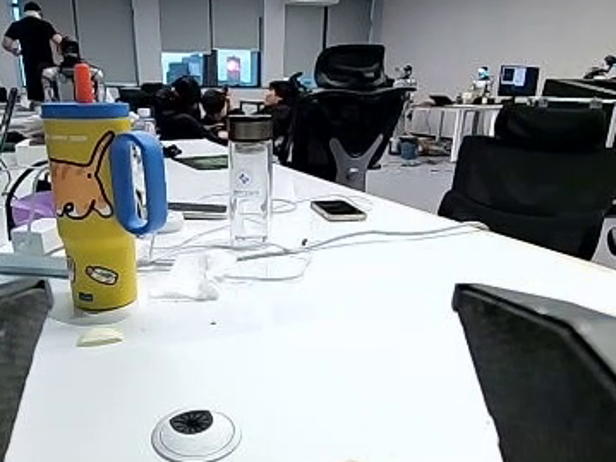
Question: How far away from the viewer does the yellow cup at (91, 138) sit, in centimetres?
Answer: Somewhere near 48.8 centimetres.

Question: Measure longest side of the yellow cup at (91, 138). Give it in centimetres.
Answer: Probably 20.7 centimetres.

